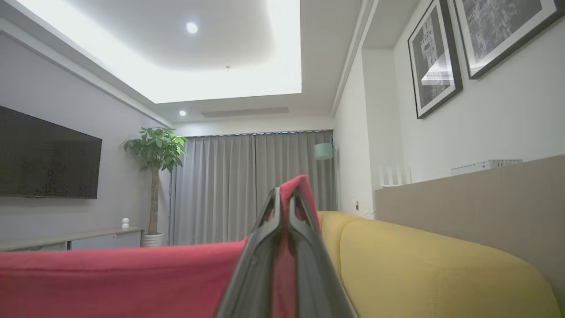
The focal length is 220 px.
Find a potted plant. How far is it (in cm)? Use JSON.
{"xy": [155, 149], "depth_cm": 304.1}
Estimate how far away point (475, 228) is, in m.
0.684
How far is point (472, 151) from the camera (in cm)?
102.6
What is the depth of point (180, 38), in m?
2.191
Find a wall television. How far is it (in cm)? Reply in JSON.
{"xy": [44, 155], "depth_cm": 188.1}
